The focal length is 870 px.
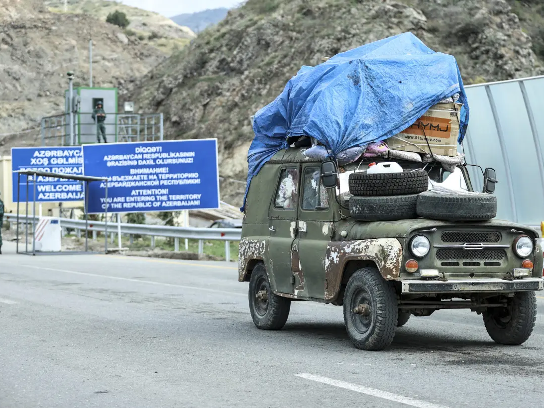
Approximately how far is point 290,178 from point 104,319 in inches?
129

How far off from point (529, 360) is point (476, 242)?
1186 mm

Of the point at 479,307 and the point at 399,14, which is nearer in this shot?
the point at 479,307

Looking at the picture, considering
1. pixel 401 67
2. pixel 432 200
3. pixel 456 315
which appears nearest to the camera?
pixel 432 200

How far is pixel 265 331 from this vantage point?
10.3 meters

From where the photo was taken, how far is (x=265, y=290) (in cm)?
1041

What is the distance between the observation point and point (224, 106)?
185 ft

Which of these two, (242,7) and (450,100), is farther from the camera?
(242,7)

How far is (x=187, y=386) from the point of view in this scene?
22.6 ft

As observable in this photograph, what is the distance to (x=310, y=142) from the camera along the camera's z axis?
990cm

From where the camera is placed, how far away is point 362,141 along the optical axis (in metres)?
9.13

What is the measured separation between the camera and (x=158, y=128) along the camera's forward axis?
193 ft

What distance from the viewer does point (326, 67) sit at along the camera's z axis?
1001 cm

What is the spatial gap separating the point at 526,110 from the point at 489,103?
95 cm

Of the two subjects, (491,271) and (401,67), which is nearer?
(491,271)

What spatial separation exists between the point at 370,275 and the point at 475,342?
5.80 ft

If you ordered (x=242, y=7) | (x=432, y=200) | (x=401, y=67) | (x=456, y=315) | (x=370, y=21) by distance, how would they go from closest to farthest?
(x=432, y=200), (x=401, y=67), (x=456, y=315), (x=370, y=21), (x=242, y=7)

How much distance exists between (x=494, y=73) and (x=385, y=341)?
42685 millimetres

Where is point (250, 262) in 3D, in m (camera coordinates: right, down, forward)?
(-0.27, 0.72, 10.68)

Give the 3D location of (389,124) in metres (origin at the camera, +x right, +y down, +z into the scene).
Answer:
(1.25, -0.84, 9.29)

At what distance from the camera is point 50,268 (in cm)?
2053

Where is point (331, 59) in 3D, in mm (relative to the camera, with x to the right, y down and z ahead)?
(720, -1738, 10535)

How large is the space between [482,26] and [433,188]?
44.2 metres
